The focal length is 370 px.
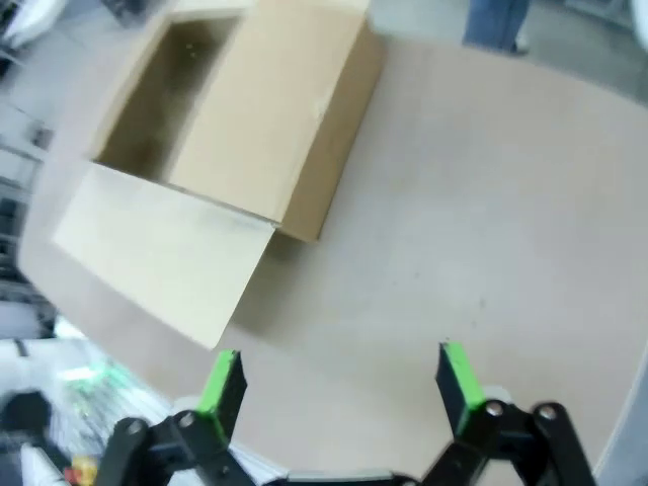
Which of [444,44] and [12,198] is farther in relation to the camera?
[12,198]

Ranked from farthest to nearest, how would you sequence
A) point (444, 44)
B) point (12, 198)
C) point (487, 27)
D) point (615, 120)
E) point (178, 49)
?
point (12, 198) → point (487, 27) → point (178, 49) → point (444, 44) → point (615, 120)

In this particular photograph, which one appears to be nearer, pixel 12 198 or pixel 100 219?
pixel 100 219

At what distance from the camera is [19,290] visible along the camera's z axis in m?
1.627

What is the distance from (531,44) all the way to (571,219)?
135.9 cm

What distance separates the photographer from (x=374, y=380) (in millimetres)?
392

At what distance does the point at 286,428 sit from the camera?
0.419m

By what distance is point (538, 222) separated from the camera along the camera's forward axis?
1.163ft

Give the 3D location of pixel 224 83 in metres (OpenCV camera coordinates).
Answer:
(-0.104, -0.172, 0.342)

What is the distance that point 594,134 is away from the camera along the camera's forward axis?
342 millimetres

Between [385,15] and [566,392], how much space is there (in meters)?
1.708

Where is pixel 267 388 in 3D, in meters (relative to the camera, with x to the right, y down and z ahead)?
(-0.071, 0.171, 0.432)

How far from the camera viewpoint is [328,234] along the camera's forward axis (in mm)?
430

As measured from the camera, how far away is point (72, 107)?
2.214ft

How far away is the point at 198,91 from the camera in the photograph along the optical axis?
526 mm

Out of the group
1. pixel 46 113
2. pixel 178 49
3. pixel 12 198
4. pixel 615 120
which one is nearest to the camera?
pixel 615 120

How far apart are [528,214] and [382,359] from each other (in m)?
0.229

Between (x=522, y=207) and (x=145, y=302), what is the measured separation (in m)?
0.419

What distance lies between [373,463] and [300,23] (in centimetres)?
49.9

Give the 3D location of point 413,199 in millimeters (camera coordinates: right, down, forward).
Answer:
(100, -57, 403)

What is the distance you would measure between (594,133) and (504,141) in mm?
123

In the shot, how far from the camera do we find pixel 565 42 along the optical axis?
3.819 ft

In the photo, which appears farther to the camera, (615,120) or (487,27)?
(487,27)
